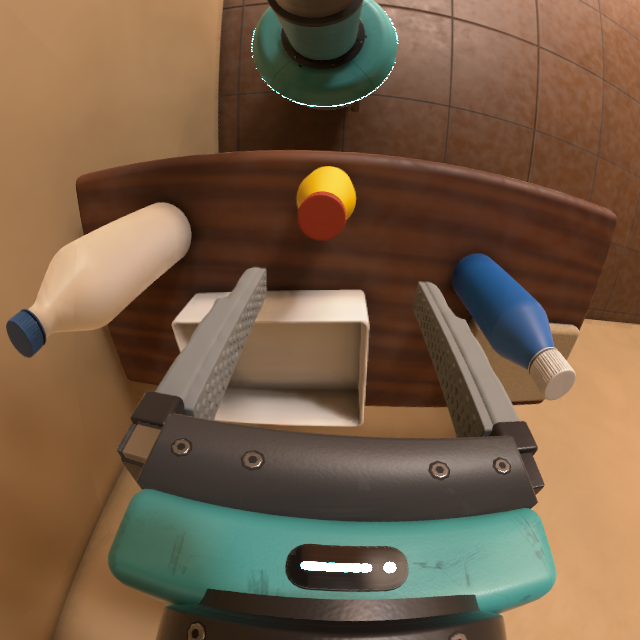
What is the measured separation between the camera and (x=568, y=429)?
0.681 meters

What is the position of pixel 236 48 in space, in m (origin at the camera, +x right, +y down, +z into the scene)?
(-0.301, -0.978, 0.803)

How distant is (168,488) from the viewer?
47 millimetres

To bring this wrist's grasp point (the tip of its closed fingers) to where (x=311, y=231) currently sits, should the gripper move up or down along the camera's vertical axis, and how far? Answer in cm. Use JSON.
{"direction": "up", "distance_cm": 4.5}

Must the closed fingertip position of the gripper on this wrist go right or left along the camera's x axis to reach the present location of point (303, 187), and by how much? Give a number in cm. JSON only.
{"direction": "left", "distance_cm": 2.6}

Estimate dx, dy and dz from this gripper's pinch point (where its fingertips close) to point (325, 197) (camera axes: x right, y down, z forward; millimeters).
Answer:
(-8, -65, 33)

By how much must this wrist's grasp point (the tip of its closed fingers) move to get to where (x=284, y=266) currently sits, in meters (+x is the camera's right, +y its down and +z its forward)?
(-0.057, -0.052, 0.231)

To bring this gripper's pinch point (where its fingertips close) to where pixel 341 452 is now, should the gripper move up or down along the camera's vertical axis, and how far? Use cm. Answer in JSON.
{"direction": "down", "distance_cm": 4.3}

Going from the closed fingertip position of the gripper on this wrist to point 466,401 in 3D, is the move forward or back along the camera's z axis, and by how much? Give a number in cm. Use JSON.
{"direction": "back", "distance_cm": 7.7}

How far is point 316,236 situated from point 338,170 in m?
0.124

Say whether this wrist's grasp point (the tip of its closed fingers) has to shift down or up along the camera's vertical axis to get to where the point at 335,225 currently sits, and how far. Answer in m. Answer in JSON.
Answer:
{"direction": "up", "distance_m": 0.048}

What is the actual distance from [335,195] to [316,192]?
14 millimetres

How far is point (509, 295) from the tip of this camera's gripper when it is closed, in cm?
20.2

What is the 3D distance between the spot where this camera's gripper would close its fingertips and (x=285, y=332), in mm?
285

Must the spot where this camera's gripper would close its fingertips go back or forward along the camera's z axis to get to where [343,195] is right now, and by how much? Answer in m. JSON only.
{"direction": "forward", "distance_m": 0.075}

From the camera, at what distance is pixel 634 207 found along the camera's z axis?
92.8cm

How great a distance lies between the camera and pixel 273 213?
363mm

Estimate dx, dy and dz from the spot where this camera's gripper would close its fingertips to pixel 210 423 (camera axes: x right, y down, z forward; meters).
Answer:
(-0.035, 0.039, -0.105)

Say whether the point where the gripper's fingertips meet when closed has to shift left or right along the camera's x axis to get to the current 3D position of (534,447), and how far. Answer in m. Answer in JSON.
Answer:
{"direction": "right", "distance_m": 0.048}
